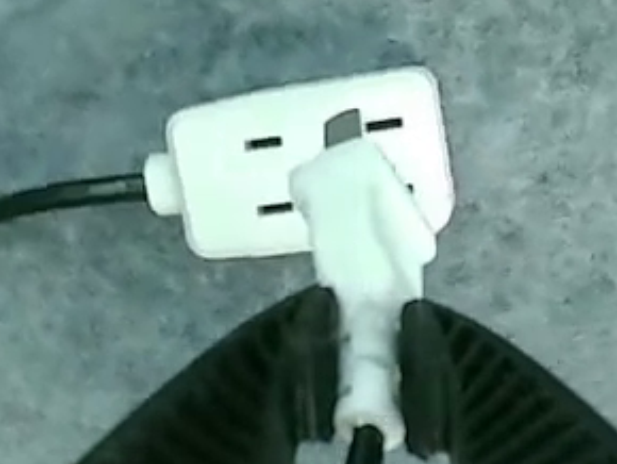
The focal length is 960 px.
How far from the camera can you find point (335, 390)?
0.121 metres

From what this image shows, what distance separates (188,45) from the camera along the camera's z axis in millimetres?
186

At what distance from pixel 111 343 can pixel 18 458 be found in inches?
1.60

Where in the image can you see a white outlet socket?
(243,190)

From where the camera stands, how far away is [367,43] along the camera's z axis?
0.179 m

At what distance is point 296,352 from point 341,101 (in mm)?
65

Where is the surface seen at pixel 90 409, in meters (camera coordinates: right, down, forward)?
(-0.048, 0.039, 0.229)

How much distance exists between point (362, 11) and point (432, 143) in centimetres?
2.9

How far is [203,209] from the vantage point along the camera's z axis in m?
0.180

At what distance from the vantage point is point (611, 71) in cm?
17.3

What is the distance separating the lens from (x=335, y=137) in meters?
0.167

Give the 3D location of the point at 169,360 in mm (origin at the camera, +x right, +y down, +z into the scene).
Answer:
(-30, 28, 219)

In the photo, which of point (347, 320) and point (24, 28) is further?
point (24, 28)

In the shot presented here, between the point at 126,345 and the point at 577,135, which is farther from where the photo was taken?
the point at 126,345

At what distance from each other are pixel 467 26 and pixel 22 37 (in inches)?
3.34

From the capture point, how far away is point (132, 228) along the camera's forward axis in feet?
0.676

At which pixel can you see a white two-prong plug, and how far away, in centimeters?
(358, 220), 14.3 centimeters

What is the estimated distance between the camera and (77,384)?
0.742 ft
